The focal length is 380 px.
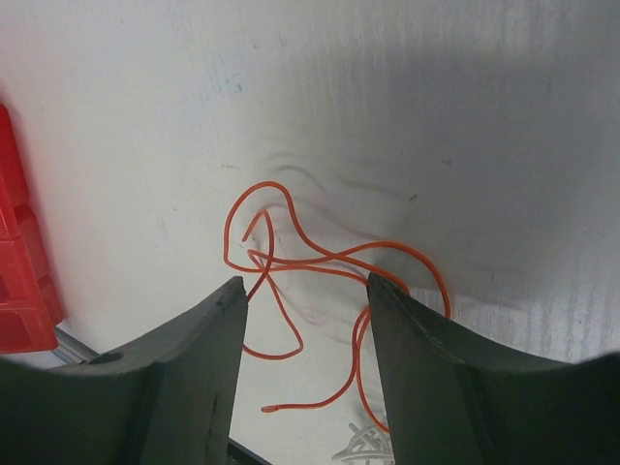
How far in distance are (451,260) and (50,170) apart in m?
0.30

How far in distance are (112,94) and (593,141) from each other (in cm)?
20.7

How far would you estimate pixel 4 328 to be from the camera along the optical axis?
439 mm

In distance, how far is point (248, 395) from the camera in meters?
0.28

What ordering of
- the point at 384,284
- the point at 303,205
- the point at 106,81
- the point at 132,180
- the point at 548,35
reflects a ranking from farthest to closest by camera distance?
the point at 132,180
the point at 106,81
the point at 303,205
the point at 384,284
the point at 548,35

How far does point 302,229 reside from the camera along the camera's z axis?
6.35 inches

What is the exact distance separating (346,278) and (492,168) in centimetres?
7.5

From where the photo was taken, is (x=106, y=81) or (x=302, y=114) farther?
(x=106, y=81)

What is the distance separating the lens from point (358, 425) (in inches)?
8.30

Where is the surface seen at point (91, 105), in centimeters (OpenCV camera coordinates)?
(-12.4, -7.5, 21.1)

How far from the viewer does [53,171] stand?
288 mm

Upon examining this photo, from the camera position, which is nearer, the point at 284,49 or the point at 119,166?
the point at 284,49

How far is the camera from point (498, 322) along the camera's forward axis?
0.420ft

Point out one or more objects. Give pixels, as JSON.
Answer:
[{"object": "loose red-orange cable", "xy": [263, 184]}]

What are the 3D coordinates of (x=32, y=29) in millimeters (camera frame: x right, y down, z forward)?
(-156, -116, 210)

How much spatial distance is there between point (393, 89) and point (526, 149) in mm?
40

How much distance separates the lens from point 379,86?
0.11 meters

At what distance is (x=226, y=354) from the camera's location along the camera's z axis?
0.11 meters
